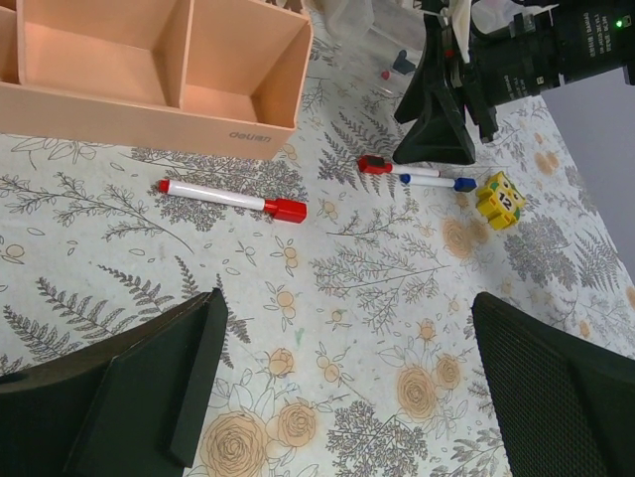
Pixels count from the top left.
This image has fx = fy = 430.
Prompt: how far away is point <440, 168> from the camera in this shot
Measure in meters. Number only.
Response: 0.465

Prompt: Let me know the depth of point <176, 24>. Measure in meters. Number only.
Response: 0.274

Prompt: I wonder if point <89, 361> is further away from the camera than point <43, 279>.
Response: No.

Prompt: Based on this photo, what's the distance between point <568, 365> and point <43, 279>? Measure in meters. Number only.
Response: 0.251

